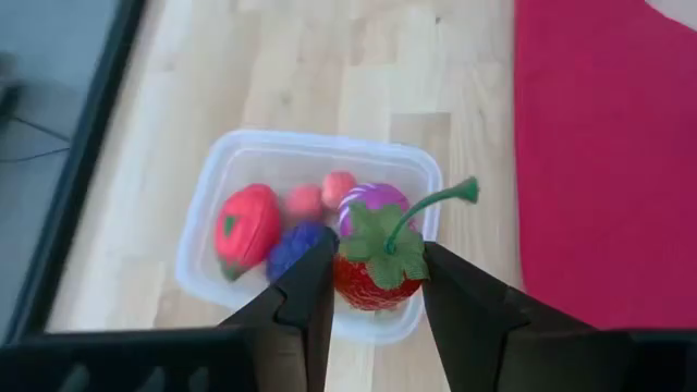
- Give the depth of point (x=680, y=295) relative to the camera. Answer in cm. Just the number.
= 21.2
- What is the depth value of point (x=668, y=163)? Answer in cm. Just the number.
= 23.3
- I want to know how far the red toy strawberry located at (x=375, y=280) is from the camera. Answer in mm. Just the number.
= 97
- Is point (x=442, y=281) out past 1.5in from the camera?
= Yes.
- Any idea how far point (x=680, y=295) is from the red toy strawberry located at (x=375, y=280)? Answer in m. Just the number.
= 0.227
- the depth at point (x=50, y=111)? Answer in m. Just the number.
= 1.663
